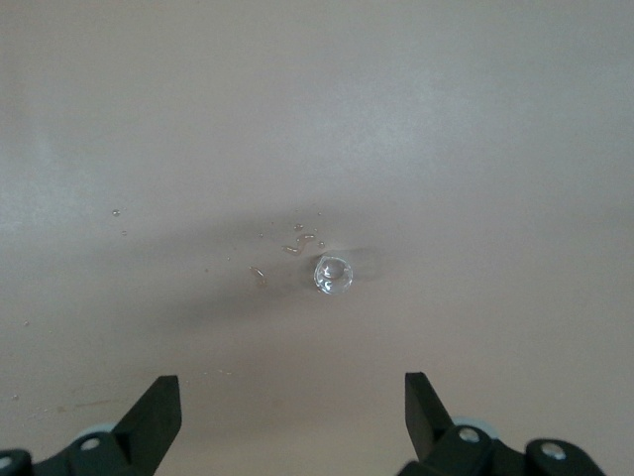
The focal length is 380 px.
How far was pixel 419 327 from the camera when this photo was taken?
583 mm

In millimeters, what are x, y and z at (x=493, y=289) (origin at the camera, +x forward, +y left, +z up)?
(573, -262, -74)

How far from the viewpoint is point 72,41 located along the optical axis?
0.514 metres

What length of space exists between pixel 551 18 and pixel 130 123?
1.931 ft

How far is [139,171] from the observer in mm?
543

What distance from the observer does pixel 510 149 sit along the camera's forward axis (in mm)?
536

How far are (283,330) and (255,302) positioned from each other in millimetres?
61

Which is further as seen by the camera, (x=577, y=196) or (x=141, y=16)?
(x=577, y=196)

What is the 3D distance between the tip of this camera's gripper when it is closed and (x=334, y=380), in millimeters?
464

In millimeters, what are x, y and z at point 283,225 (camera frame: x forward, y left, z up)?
(555, 51, 20)

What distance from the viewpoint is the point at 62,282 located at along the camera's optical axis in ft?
1.879

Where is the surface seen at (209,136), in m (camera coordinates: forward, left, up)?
(0.534, 0.153, 0.144)

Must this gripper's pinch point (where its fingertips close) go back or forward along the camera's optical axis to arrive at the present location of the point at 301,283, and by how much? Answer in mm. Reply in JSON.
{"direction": "forward", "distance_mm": 406}

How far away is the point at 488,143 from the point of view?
0.535 meters

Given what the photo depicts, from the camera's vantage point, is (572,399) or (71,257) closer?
(71,257)

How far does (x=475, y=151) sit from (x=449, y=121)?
0.056 metres

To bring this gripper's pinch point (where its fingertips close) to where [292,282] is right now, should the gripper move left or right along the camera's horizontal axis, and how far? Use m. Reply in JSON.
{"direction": "left", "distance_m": 0.029}

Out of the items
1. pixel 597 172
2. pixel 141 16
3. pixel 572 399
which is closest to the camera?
pixel 141 16

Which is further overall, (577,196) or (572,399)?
(572,399)

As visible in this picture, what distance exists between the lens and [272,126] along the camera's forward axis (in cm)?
53.1

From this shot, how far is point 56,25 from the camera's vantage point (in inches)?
20.10

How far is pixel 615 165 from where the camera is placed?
0.539 meters

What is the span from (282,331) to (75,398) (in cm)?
35.2

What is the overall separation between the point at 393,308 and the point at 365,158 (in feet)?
0.745

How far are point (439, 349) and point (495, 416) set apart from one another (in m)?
0.152

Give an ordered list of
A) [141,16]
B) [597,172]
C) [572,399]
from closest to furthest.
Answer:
[141,16] → [597,172] → [572,399]

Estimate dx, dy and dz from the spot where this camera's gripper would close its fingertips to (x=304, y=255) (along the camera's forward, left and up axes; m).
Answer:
(0.399, 0.011, 0.037)
